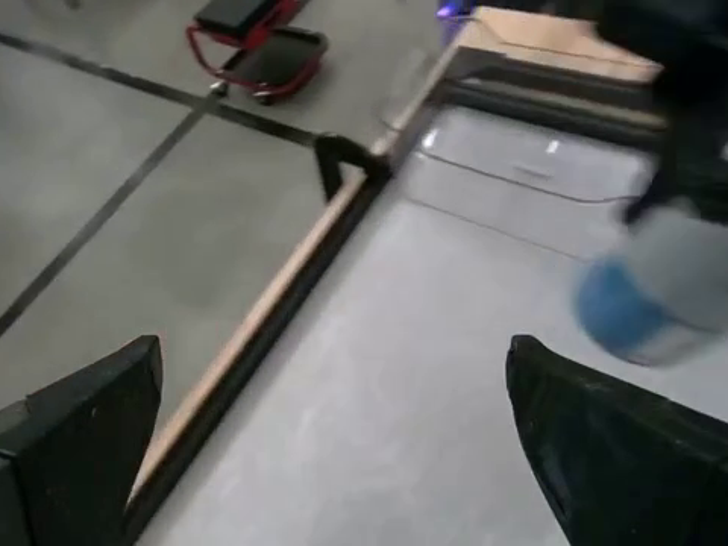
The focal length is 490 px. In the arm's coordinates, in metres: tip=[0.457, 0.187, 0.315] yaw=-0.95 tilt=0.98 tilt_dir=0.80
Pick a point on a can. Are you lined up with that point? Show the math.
Can: at (677, 288)
Spot straight below the gripper: (415, 539)
Gap right in the image ≈ 0.125 m
Gap up in the image ≈ 0.063 m
Image right, in the arm's axes = (cos(yaw), sin(yaw)) = (cos(-0.95), sin(-0.95)) = (0.582, -0.813)
Image up, in the arm's axes = (-sin(yaw), cos(yaw)) = (0.813, 0.582)
Move = gap right × image right + gap up × image up = 0.125 × (0.582, -0.813) + 0.063 × (0.813, 0.582) = (0.124, -0.065) m
New position = tip + move = (0.457, 0.187) + (0.124, -0.065) = (0.581, 0.122) m
Distance to move = √(0.124² + (-0.065)²) = 0.140 m
Lined up (within 0.02 m)? 0.140 ≥ 0.02, so no
